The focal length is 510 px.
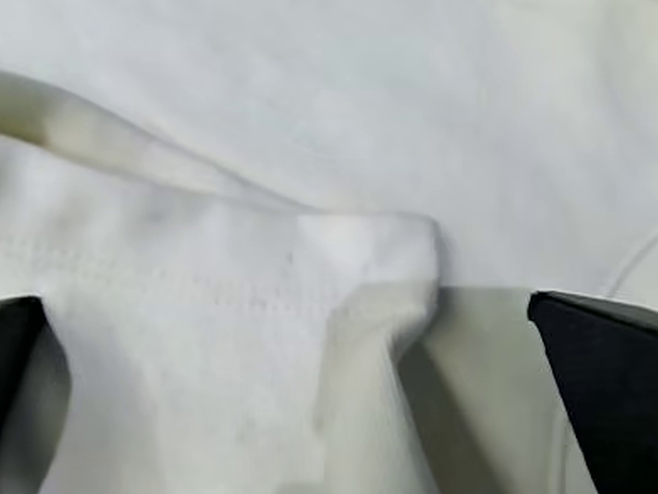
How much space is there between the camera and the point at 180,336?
0.314ft

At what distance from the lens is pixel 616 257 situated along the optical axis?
133 millimetres

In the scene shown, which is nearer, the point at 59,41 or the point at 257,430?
the point at 257,430

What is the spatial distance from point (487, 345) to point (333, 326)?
0.110 ft

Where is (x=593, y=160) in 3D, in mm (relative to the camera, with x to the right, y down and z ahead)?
(71, -23, 140)

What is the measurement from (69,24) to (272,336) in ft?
0.323

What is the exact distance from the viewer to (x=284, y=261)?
4.05 inches

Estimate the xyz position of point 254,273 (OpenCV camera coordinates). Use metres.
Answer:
(-0.015, 0.005, 0.101)

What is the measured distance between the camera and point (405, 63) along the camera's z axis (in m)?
0.145

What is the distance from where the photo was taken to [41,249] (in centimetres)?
9.8

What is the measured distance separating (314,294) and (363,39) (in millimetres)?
81

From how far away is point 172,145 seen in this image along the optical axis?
4.53 inches

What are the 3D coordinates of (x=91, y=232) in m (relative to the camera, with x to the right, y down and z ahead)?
(-0.047, -0.003, 0.100)

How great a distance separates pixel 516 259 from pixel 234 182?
0.073 m

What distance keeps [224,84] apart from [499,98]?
0.240 feet

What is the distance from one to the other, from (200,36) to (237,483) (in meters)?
0.115

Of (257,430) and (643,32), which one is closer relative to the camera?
(257,430)

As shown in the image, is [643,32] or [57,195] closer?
[57,195]

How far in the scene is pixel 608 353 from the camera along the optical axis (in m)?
0.073

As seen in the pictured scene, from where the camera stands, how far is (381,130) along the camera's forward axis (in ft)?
0.459

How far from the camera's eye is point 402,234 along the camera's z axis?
10.7 cm
